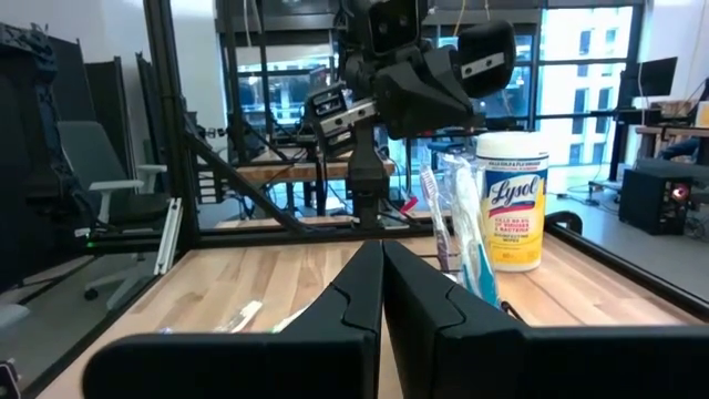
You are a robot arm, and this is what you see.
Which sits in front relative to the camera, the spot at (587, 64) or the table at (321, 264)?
The table at (321, 264).

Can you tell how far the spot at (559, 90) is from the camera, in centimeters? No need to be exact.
460 centimeters.

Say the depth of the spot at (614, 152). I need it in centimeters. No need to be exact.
396 centimeters.

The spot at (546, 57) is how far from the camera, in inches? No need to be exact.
179 inches.

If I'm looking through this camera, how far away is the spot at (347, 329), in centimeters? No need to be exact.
6 centimeters.

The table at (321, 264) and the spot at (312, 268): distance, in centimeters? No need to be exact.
2 centimeters.

